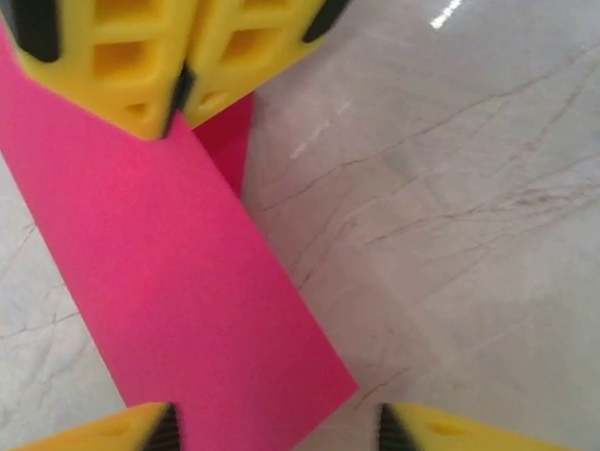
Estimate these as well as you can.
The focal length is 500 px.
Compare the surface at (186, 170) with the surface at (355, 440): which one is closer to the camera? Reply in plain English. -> The surface at (186, 170).
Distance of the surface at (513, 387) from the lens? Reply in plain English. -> Approximately 11.7 centimeters.
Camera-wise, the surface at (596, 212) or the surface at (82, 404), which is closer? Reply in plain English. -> The surface at (596, 212), I think.
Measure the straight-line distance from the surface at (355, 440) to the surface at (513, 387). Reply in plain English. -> Roughly 4.1 centimeters.
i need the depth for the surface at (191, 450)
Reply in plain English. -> It's roughly 12.4 centimeters from the lens.
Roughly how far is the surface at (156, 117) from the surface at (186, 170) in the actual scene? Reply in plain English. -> Somewhere around 1.5 centimeters.
